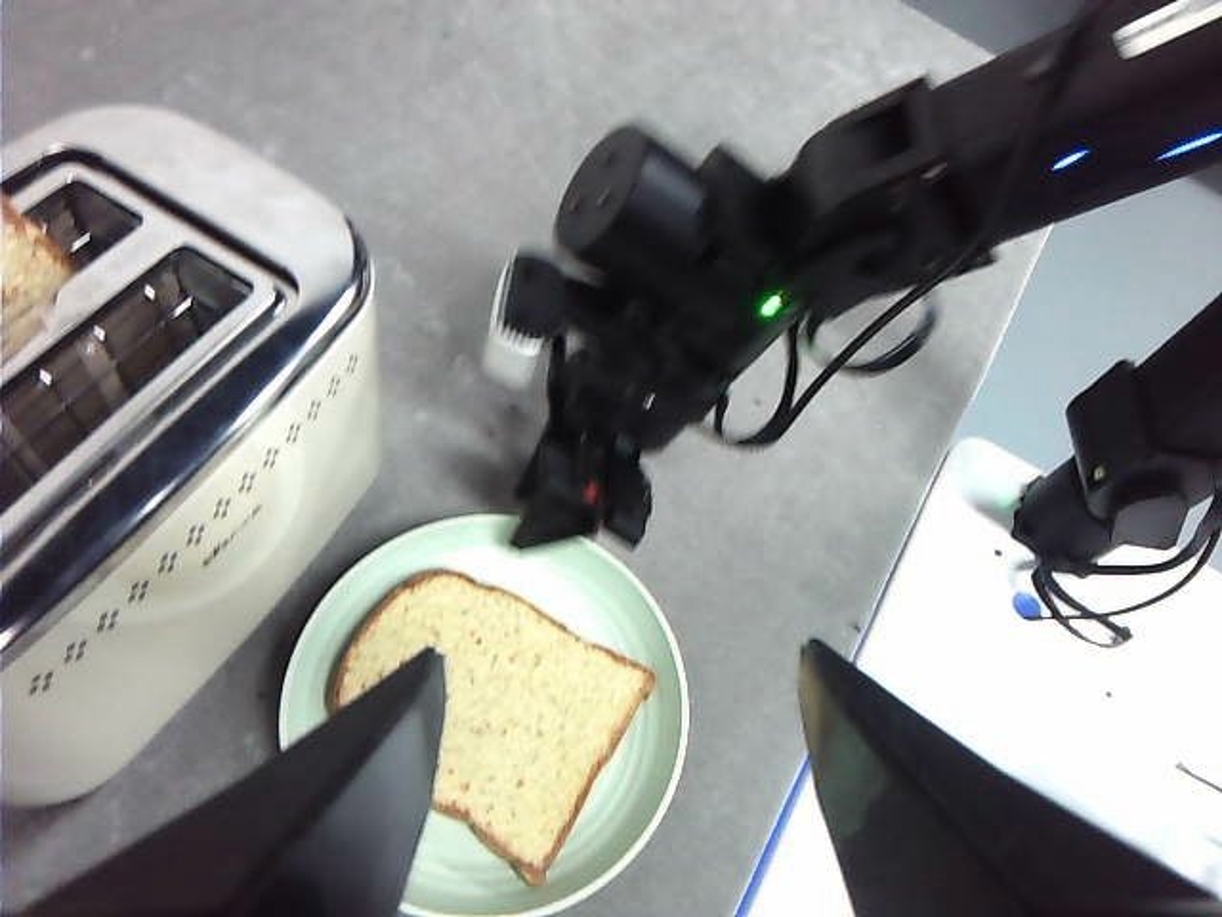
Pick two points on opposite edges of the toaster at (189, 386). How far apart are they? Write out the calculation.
True size: about 25.7 cm
Edges: (189, 121), (189, 698)
Size in the image = 698 - 121 = 577 px
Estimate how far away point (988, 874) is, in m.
0.07
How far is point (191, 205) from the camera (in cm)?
34.5
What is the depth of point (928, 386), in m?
0.64
